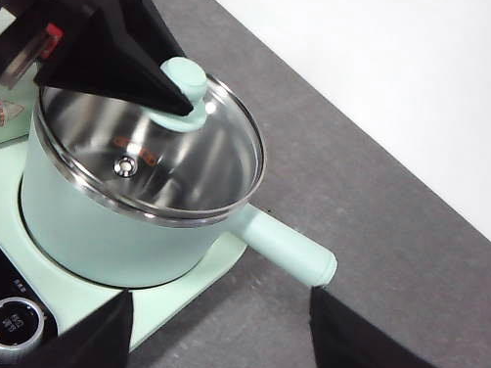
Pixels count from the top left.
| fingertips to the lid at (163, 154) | 23 cm. |
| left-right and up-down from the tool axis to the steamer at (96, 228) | 8 cm to the left, 4 cm down. |
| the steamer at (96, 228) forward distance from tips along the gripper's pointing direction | 14 cm. |
